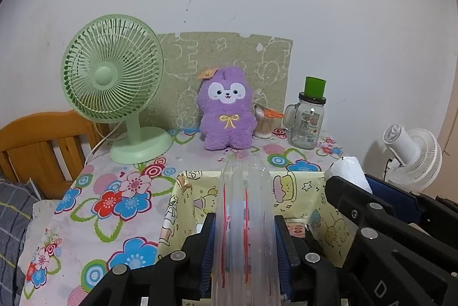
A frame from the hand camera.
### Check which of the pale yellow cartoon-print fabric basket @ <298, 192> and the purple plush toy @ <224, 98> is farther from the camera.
That would be the purple plush toy.

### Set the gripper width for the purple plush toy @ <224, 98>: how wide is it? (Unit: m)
I'd say 0.117 metres.

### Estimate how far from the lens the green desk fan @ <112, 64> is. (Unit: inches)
Looks like 9.6 inches.

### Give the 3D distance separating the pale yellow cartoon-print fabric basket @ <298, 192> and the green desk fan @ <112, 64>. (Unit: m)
Looks like 0.358 metres.

